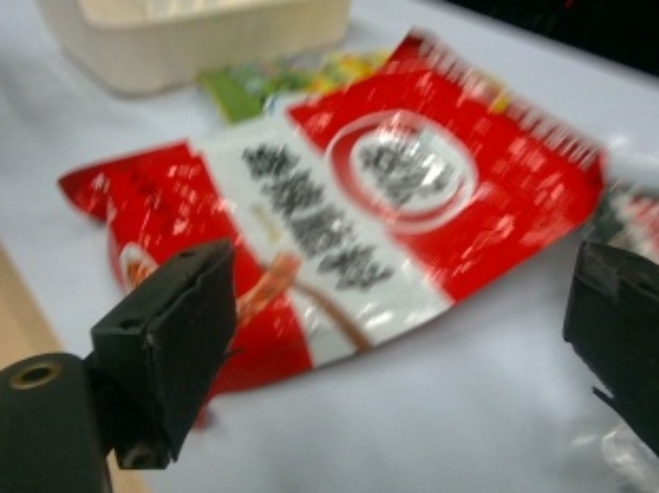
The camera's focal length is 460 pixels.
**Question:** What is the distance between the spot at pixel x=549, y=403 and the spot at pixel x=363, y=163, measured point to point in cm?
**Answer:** Approximately 14cm

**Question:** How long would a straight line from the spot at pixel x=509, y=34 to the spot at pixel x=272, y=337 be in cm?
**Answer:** Approximately 46cm

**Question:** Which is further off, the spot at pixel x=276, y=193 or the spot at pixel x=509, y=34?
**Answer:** The spot at pixel x=509, y=34

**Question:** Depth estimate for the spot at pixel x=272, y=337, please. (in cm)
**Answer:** Approximately 16cm

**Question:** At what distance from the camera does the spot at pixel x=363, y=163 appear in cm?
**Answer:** Approximately 23cm

